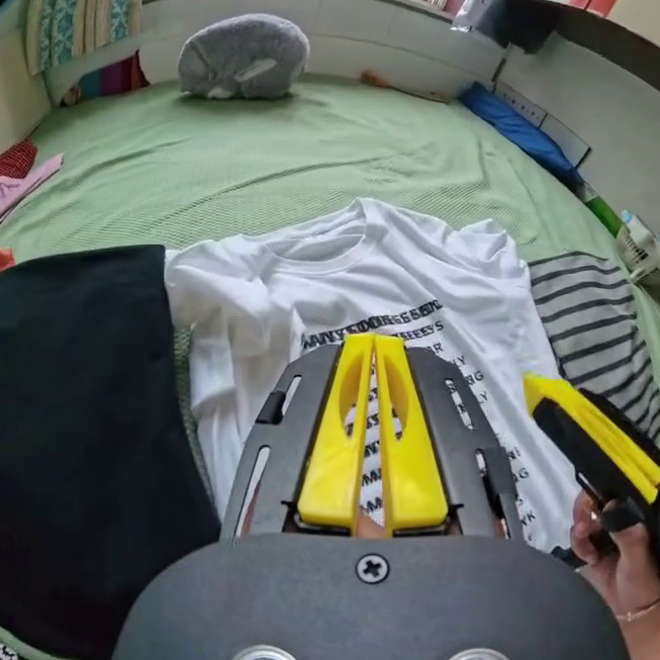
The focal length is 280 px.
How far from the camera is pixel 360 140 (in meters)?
0.773

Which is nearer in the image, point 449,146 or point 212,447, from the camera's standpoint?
point 212,447

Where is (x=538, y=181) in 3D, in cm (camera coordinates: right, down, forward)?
(81.9, -64.0, 87.0)

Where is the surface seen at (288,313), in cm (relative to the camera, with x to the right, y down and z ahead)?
(-5.7, -2.3, 39.1)

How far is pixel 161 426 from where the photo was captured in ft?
0.803

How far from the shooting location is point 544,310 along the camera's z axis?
1.432 ft

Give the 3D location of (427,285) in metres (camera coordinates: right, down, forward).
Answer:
(0.161, -0.077, 0.456)

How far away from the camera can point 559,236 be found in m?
0.661

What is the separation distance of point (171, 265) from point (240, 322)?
11.5 cm

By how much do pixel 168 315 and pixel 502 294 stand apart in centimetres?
50.9

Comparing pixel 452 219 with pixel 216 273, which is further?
pixel 452 219

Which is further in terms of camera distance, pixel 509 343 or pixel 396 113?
pixel 396 113

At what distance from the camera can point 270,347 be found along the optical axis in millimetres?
368

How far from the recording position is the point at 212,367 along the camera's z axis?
32.4 centimetres

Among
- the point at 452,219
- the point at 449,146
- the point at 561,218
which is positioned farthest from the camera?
the point at 449,146

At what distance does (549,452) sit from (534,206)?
795 millimetres

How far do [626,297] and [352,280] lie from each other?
0.649 meters

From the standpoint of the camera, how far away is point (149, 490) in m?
0.208

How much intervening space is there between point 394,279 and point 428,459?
0.405 metres

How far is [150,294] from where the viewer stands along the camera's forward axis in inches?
11.78

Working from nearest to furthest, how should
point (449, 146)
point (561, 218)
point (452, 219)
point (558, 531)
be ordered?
point (558, 531) < point (452, 219) < point (561, 218) < point (449, 146)

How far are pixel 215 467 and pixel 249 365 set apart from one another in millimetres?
127

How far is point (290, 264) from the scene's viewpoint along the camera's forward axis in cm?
44.0
